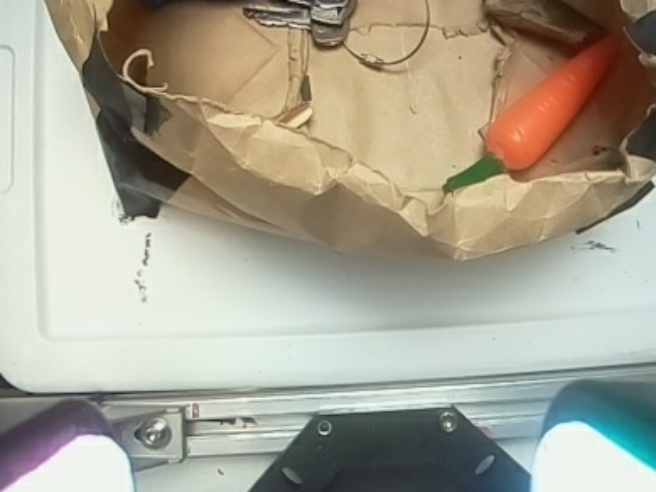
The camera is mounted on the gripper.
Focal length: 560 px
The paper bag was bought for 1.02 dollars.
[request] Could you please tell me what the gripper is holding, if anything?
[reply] Nothing, it appears empty.
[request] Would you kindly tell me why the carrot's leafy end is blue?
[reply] It's actually green, not blue.
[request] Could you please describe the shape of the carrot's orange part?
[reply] It is a long cone that tapers to a narrow tip.
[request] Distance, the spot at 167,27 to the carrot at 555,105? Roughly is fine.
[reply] 21 cm
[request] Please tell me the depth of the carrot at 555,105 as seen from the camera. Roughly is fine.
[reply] 27 cm
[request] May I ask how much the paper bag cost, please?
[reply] 1.02 dollars
